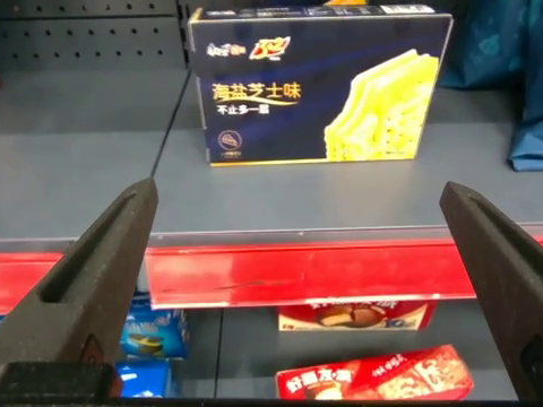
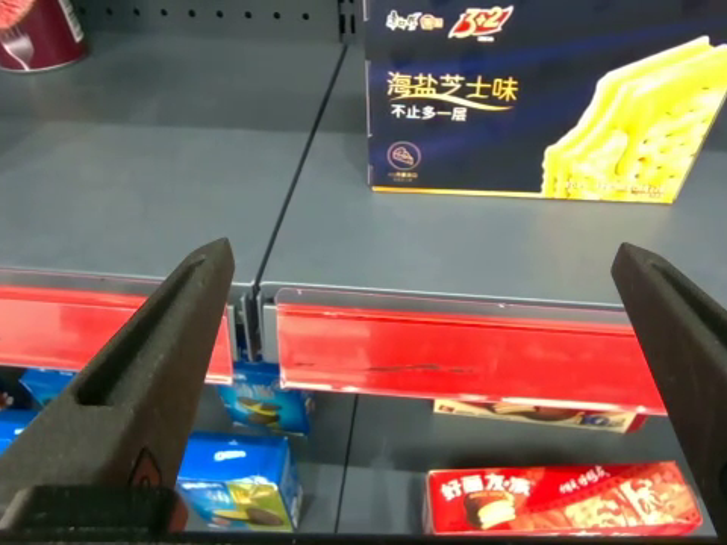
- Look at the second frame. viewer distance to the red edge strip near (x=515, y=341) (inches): 8.3
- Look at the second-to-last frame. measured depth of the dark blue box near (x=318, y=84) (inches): 10.0
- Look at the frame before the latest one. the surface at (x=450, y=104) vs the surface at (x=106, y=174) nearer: surface at (x=106, y=174)
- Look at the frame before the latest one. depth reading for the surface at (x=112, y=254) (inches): 3.5
